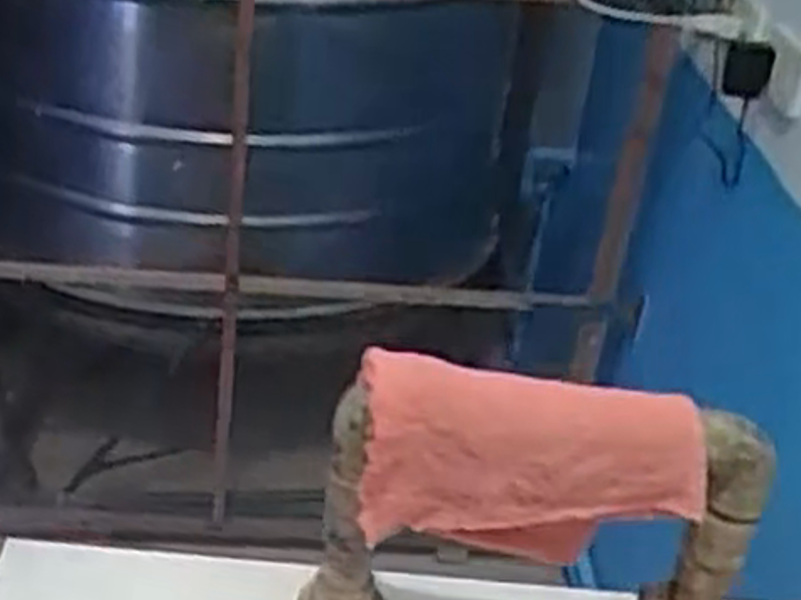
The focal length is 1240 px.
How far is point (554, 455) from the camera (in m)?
0.532
